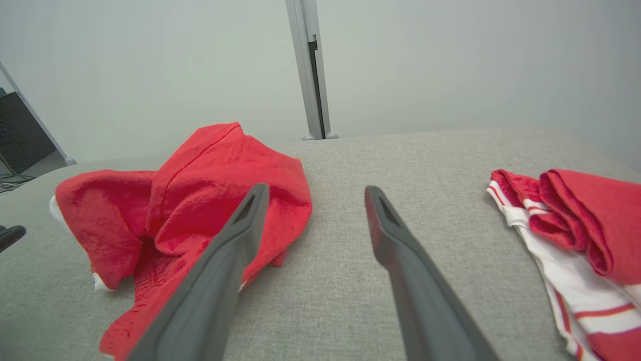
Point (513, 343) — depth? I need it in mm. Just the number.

141

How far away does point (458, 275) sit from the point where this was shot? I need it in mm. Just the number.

181

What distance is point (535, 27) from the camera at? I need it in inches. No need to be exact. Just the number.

20

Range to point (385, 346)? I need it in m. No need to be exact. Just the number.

0.15

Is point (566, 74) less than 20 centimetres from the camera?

No

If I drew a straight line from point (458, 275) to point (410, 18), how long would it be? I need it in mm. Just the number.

569

